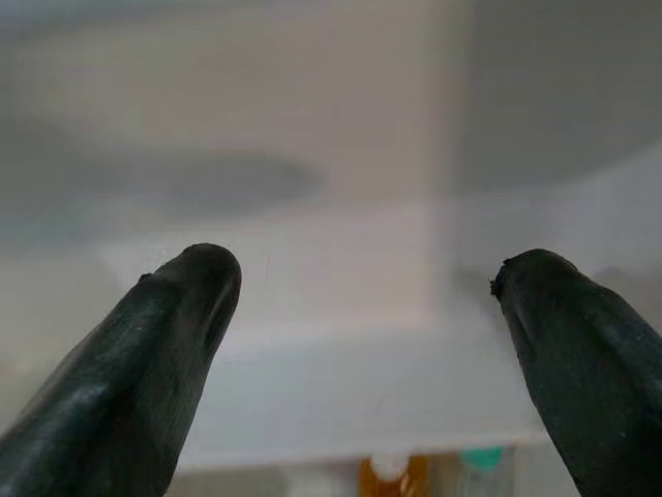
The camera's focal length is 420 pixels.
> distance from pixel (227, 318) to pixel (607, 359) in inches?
2.8
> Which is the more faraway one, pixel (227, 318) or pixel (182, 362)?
pixel (227, 318)
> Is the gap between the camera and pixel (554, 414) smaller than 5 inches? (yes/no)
Yes
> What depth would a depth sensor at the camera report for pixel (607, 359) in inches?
2.5
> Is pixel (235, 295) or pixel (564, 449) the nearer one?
pixel (564, 449)
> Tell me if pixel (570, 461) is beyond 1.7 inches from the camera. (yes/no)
Yes
